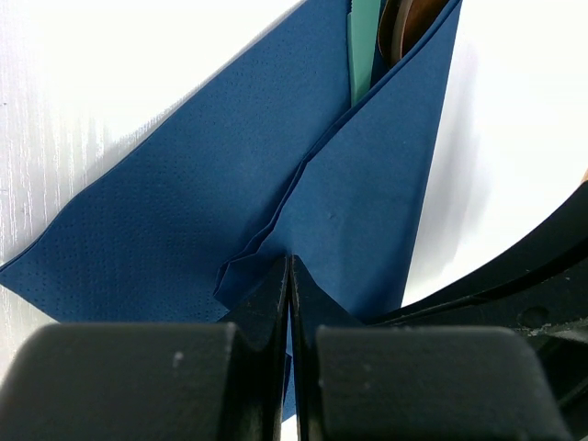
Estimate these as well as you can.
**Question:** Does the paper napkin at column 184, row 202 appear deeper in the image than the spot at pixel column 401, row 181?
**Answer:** no

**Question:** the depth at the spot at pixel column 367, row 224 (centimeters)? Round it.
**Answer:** 16 centimeters

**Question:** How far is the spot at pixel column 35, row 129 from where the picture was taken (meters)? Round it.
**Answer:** 0.10 meters

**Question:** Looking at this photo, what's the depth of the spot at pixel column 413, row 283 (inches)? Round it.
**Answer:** 8 inches

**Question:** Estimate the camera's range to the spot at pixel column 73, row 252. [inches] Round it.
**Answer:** 4 inches

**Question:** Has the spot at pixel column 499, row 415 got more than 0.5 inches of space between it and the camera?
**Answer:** yes

